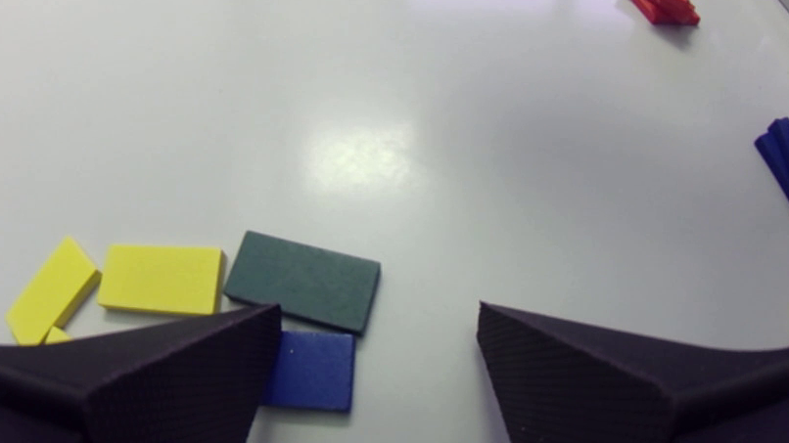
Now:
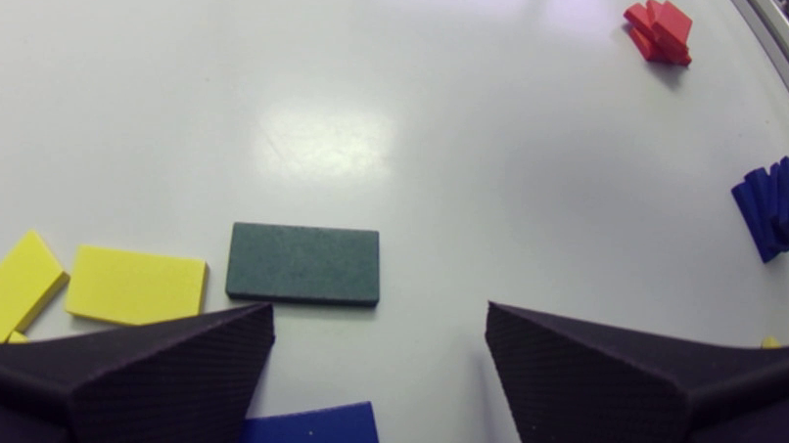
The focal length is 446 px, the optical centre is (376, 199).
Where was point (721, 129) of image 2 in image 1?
[739, 84]
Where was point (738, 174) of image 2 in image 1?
[761, 126]
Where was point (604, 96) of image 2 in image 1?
[609, 63]
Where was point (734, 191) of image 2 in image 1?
[757, 143]
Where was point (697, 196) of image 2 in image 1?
[718, 153]
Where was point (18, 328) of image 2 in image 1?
[56, 324]
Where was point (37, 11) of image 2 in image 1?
[64, 47]
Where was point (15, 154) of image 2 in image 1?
[52, 174]
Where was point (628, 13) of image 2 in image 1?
out of view
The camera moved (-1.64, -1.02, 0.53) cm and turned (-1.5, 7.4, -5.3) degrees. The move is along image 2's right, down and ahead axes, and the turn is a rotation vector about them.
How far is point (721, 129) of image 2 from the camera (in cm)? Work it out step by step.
In image 1: (739, 84)
Lens distortion: too large to triangulate
Depth ≈ 19.1 cm
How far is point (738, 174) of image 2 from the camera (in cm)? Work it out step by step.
In image 1: (761, 126)
Lens distortion: too large to triangulate
Depth ≈ 17.7 cm
